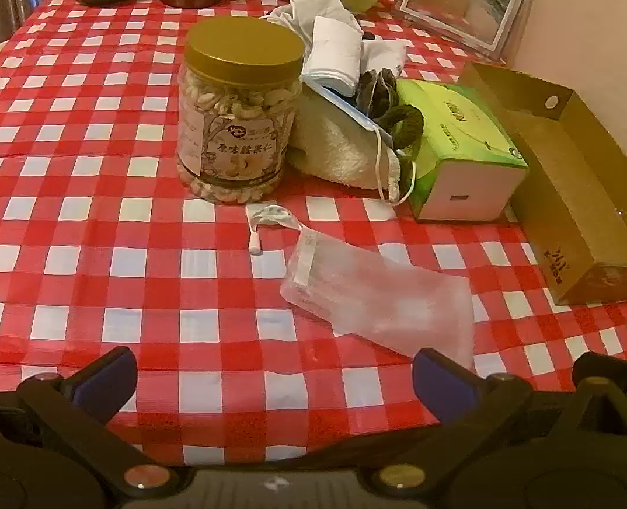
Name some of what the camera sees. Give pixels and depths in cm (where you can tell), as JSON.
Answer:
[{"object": "nut jar", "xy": [240, 110], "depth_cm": 30.4}, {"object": "face mask", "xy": [345, 110], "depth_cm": 34.0}, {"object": "sheer mesh pouch", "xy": [375, 297]}, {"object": "table", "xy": [54, 204], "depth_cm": 33.1}, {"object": "tissue box", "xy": [456, 151], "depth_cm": 34.1}]

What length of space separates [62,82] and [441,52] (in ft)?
1.920

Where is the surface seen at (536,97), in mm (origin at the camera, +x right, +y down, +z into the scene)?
(342, -234, 569)

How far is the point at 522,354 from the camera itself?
330mm

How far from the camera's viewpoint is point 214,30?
0.303 m

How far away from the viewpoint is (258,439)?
255 mm

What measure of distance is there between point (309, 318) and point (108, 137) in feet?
0.894

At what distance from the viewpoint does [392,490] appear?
2.25 inches

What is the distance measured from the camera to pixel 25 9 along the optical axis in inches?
50.10

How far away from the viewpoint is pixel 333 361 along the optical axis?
29.8 centimetres

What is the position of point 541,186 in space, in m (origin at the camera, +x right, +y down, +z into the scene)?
(0.229, -0.066, 0.389)

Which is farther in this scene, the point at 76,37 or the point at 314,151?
the point at 76,37

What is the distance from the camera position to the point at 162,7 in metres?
0.603

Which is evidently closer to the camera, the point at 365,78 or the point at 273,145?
the point at 273,145

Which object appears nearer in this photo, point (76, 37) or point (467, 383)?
point (467, 383)

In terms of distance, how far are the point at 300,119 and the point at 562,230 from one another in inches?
10.38

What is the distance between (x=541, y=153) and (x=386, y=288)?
0.359 m

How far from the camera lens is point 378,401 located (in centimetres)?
28.6
